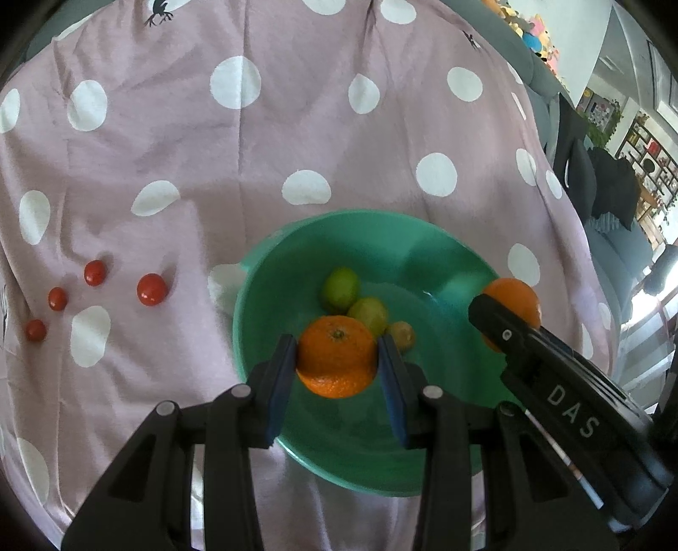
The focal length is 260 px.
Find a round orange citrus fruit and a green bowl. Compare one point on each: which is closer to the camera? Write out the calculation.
Round orange citrus fruit: at (337, 349), depth ≈ 11.0 cm
Green bowl: at (427, 278), depth ≈ 23.9 cm
Depths: 11.0 < 23.9
Answer: round orange citrus fruit
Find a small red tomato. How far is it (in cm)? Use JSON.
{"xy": [151, 288], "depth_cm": 18.9}
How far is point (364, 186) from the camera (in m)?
0.357
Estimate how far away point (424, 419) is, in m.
0.066
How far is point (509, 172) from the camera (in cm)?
33.5
